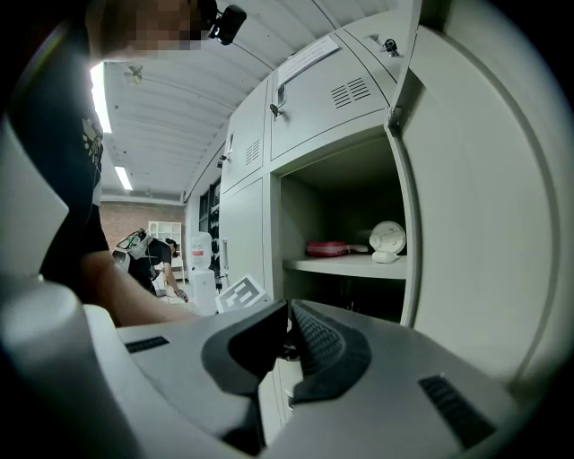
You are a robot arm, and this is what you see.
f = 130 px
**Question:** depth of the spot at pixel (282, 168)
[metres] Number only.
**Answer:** 0.283

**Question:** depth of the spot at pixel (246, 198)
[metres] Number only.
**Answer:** 0.372

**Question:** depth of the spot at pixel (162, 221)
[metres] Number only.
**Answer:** 3.489

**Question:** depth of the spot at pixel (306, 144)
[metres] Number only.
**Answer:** 0.235

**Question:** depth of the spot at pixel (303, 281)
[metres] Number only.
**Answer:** 0.379

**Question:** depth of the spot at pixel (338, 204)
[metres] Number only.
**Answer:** 0.543

